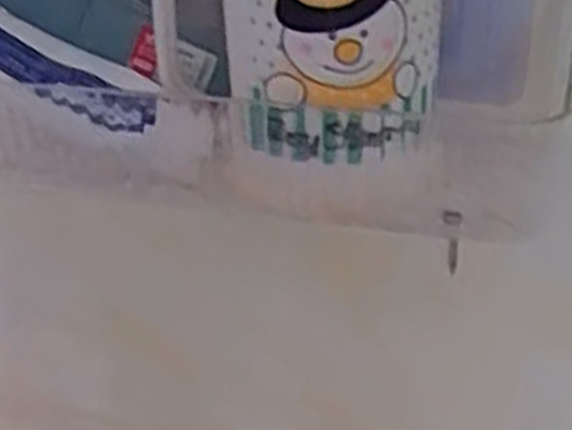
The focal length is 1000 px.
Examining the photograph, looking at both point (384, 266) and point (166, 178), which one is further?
point (384, 266)

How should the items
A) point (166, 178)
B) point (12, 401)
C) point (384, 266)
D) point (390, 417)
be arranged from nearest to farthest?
point (166, 178)
point (384, 266)
point (390, 417)
point (12, 401)

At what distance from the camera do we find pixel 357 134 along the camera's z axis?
13.99 inches

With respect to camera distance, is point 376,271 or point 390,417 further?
point 390,417

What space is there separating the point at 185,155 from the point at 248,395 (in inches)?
8.40

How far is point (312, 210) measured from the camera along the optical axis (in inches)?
14.73

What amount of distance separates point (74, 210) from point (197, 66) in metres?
0.14

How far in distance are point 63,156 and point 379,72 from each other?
5.24 inches

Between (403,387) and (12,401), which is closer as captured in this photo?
(403,387)

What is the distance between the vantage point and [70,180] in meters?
0.41

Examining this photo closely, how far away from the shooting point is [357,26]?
1.122 feet

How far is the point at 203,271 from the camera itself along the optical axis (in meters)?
0.52

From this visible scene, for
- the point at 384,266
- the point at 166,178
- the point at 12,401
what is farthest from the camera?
the point at 12,401

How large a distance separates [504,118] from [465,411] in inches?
6.52

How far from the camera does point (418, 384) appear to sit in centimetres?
50.9

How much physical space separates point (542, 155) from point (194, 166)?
0.505ft

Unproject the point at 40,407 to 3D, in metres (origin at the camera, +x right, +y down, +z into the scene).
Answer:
(-0.149, 0.116, 0.604)

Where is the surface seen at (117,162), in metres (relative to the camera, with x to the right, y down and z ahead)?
(-0.066, -0.021, 0.392)

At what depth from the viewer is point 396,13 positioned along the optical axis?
348 mm

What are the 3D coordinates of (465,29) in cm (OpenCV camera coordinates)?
(7.6, -7.8, 42.2)

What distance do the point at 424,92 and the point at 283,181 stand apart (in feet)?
0.20

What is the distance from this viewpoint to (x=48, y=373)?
594 mm

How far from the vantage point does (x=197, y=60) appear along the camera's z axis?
429 mm
